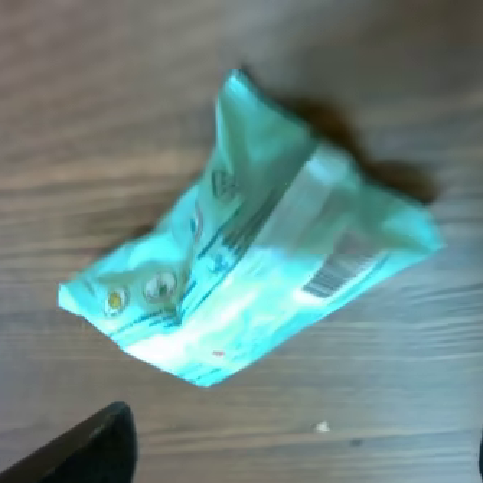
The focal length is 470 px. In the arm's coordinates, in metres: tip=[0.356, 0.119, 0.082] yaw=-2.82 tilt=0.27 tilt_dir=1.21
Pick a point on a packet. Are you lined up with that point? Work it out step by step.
Packet: at (283, 235)
Spot straight below the gripper: (340, 256)
Error right in the picture ≈ -0.017 m
Error up in the picture ≈ 0.006 m
Picture right, in the arm's axes = (cos(yaw), sin(yaw)) = (cos(-2.82), sin(-2.82)) = (-0.949, -0.316)
Picture up, in the arm's axes = (-sin(yaw), cos(yaw)) = (0.316, -0.949)
Move = error right * picture right + error up * picture up = -0.017 * (-0.949, -0.316) + 0.006 * (0.316, -0.949) = (0.018, 0.000) m
New position = tip + move = (0.356, 0.119) + (0.018, 0.000) = (0.374, 0.119) m
Length of the move = sqrt(0.018^2 + 0.000^2) = 0.018 m
Lined up (within 0.02 m)? 0.018 < 0.02, so yes
